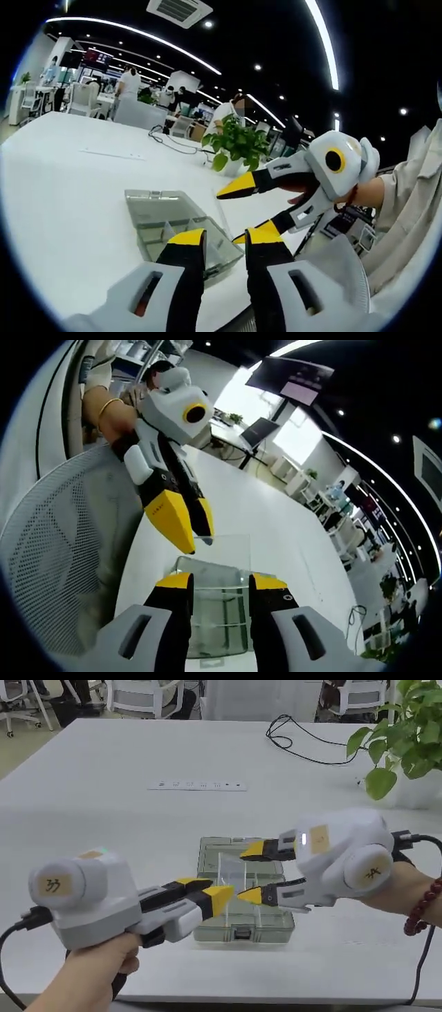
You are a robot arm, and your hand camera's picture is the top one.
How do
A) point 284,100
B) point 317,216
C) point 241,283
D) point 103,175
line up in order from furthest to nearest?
point 284,100 > point 103,175 > point 241,283 > point 317,216

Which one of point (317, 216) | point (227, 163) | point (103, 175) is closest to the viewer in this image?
point (317, 216)

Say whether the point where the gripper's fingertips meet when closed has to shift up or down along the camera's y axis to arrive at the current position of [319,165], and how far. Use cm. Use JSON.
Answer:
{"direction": "up", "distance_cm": 5.9}

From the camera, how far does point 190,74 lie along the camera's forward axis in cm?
485.8

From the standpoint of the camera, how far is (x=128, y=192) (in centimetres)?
26.2

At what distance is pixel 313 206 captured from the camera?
0.143 metres

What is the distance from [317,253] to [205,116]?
5941 millimetres

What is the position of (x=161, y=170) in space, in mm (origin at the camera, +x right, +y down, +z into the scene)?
(-231, 18, 503)

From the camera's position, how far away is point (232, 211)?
450 mm

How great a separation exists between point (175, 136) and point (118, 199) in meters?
2.926

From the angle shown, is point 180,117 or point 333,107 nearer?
point 180,117

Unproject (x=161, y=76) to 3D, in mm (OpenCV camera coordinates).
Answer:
(-2659, -3743, 4877)

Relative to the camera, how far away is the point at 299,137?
1.928m

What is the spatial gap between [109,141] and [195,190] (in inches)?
18.12

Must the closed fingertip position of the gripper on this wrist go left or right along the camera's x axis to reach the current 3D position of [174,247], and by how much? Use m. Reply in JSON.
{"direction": "left", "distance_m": 0.035}

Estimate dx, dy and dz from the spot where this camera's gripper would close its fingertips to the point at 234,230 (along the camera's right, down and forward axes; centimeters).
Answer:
(2.5, 11.3, 24.2)

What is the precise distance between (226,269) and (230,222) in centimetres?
17.4

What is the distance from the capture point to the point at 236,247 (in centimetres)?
23.6

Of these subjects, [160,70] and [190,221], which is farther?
[160,70]

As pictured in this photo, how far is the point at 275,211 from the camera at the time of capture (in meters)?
0.571

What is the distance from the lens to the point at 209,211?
39.6cm

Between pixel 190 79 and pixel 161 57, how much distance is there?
154.1 centimetres

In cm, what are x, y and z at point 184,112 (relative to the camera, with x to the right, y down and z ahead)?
(-110.6, -147.8, 376.6)

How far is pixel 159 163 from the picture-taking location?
21.70 inches

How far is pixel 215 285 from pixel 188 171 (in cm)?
48.4

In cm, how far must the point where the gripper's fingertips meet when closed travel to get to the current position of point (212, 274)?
12.4
